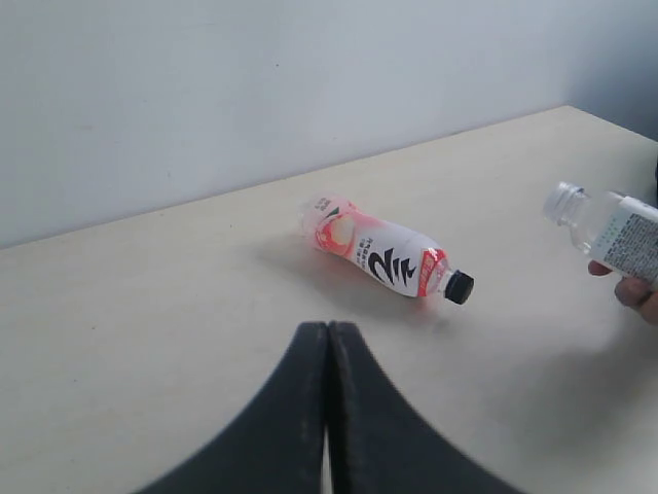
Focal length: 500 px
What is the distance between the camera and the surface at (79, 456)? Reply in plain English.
That's 38.5 cm.
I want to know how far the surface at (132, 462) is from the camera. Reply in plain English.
The surface at (132, 462) sits about 38.3 cm away.
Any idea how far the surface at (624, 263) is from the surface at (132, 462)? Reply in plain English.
The distance is about 39.6 cm.
